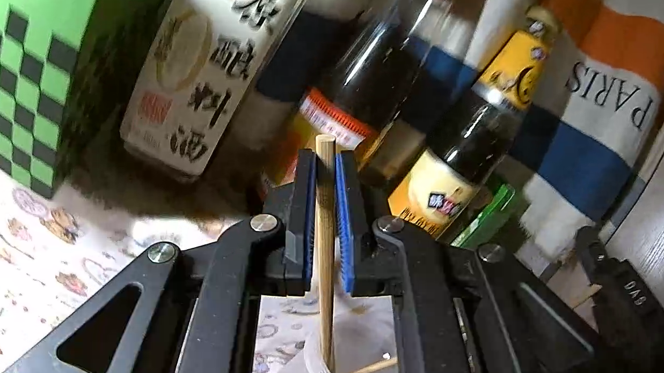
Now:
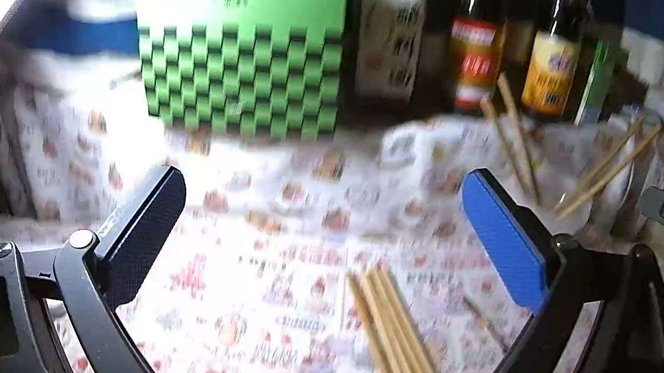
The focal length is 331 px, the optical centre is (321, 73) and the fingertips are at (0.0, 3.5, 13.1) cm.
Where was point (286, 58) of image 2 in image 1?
out of view
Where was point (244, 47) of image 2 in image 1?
out of view
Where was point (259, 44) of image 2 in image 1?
out of view
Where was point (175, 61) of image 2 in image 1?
out of view
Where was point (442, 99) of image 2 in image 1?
[253, 197]
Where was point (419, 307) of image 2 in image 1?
out of view
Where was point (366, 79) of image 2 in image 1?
[138, 127]
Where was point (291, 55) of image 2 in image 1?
[4, 53]
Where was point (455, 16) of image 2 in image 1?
[316, 83]
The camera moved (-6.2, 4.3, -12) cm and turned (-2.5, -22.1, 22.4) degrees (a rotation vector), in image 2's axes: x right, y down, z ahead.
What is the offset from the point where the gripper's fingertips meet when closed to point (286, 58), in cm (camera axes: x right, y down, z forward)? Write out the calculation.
In image 1: out of view, so can't triangulate
Depth by eye ≈ 25.7 cm
Right of the camera = (x - centre x) · depth / focal length = (286 - 321) · 25.7 / 331 = -2.7 cm
Down from the camera = (y - centre y) · depth / focal length = (58 - 73) · 25.7 / 331 = -1.2 cm
From the fingertips = (right, down, depth) - fingertips = (-2.7, -1.2, 25.7) - (0.0, 3.5, 13.1) = (-2.7, -4.7, 12.6) cm
Between the fingers? no
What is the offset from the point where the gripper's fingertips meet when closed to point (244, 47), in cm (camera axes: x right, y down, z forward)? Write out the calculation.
In image 1: out of view, so can't triangulate
Depth by eye ≈ 25.4 cm
Right of the camera = (x - centre x) · depth / focal length = (244 - 321) · 25.4 / 331 = -5.9 cm
Down from the camera = (y - centre y) · depth / focal length = (47 - 73) · 25.4 / 331 = -2.0 cm
From the fingertips = (right, down, depth) - fingertips = (-5.9, -2.0, 25.4) - (0.0, 3.5, 13.1) = (-5.9, -5.5, 12.3) cm
Between the fingers? no
